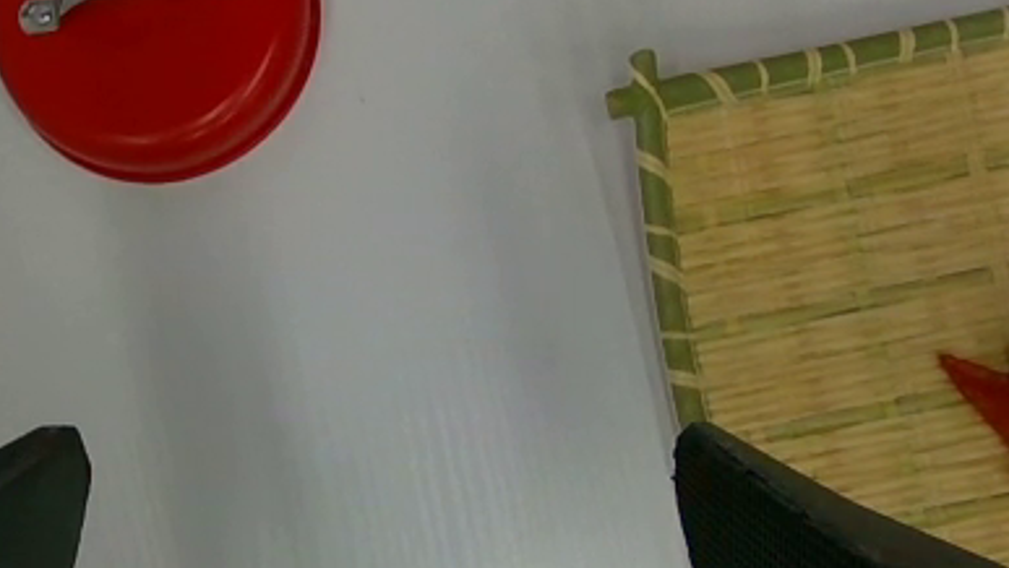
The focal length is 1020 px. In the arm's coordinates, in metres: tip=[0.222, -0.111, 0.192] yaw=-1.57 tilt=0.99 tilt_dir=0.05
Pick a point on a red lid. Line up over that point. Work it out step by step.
Red lid: at (157, 58)
Where the gripper would land: (419, 444)
Gap right in the image ~ -0.081 m
Gap up in the image ~ 0.119 m
Image right, in the arm's axes = (cos(yaw), sin(yaw)) = (cos(-1.57), sin(-1.57)) = (0.001, -1.000)
Image up, in the arm's axes = (-sin(yaw), cos(yaw)) = (1.000, 0.001)
Move = gap right * image right + gap up * image up = -0.081 * (0.001, -1.000) + 0.119 * (1.000, 0.001) = (0.119, 0.081) m
Target = tip + move = (0.222, -0.111) + (0.119, 0.081) = (0.341, -0.030) m
Length of the move = sqrt(0.119**2 + 0.081**2) = 0.144 m
Lined up to begin with (within 0.02 m)? 0.144 >= 0.02, so no
